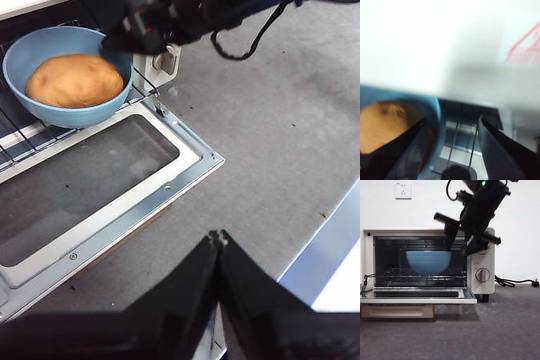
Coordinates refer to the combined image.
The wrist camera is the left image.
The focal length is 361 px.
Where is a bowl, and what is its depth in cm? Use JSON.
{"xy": [76, 118], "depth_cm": 36.6}
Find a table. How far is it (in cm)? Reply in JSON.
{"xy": [299, 113], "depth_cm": 60.8}
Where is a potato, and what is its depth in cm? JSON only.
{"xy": [74, 81], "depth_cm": 37.2}
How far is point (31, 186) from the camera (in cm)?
42.7
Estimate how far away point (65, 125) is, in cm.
38.0
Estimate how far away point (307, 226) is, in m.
0.481
